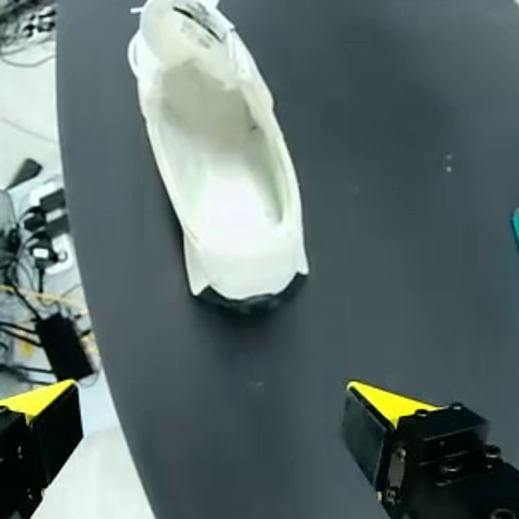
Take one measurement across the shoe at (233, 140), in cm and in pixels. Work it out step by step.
Real size ≈ 7.9 cm
Opposite edges: (157, 161), (279, 128)
Size in pixels = sqrt((279 - 157)^2 + (161 - 128)^2) = 126 px
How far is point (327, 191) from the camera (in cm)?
29.4
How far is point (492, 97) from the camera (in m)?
0.295
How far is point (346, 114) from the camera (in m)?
0.305
